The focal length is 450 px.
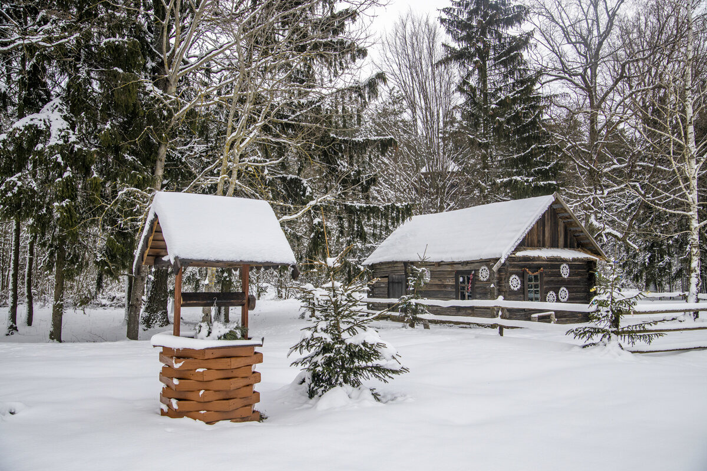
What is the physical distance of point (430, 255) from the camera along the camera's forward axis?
18781 mm

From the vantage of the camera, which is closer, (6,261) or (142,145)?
(142,145)

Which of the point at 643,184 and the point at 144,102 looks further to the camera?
the point at 643,184

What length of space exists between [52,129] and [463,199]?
22.7 m

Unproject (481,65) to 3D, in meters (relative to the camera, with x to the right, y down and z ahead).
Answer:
(7.23, -9.59, 25.61)

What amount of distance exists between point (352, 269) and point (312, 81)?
8.02m

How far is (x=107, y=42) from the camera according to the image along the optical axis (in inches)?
488

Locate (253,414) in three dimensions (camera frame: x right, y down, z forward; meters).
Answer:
(-1.34, 2.39, 6.07)

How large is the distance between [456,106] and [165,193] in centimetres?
2217

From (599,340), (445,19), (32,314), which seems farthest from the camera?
(445,19)

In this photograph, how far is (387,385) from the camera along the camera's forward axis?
24.8ft

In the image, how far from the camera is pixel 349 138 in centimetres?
1692

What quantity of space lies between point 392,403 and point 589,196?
62.7 ft

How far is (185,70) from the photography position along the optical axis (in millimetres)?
13867

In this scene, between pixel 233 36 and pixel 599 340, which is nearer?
pixel 599 340

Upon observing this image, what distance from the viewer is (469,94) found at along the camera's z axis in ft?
85.6

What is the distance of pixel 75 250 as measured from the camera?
13.3m

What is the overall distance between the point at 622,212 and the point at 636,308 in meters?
16.6

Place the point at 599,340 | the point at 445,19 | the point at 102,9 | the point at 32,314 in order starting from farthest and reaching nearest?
1. the point at 445,19
2. the point at 32,314
3. the point at 102,9
4. the point at 599,340

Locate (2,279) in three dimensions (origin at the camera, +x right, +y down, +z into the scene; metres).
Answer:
(-20.87, 2.61, 26.95)

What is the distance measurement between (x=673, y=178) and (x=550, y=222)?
591 centimetres

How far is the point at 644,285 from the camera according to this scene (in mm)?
29219

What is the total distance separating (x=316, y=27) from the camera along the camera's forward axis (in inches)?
599
